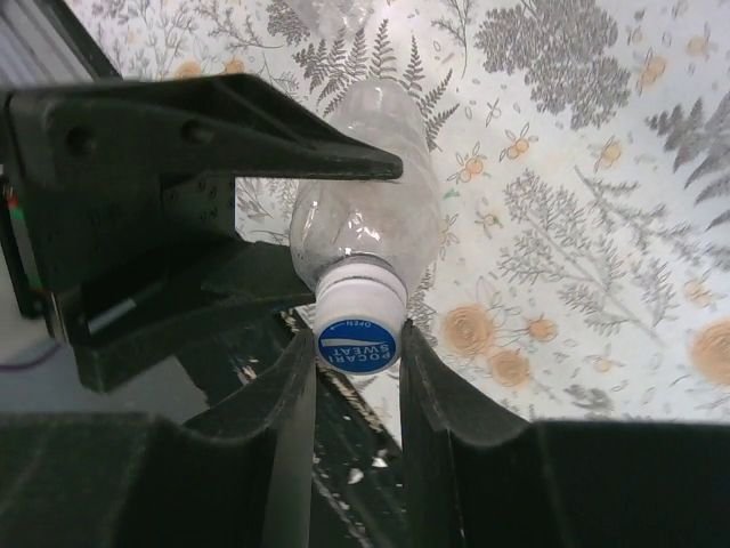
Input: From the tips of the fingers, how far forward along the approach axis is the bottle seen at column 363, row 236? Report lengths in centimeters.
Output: 3.5 centimeters
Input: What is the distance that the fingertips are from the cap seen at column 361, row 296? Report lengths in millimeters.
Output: 17 millimeters
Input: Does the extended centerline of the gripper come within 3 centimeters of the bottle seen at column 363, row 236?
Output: Yes
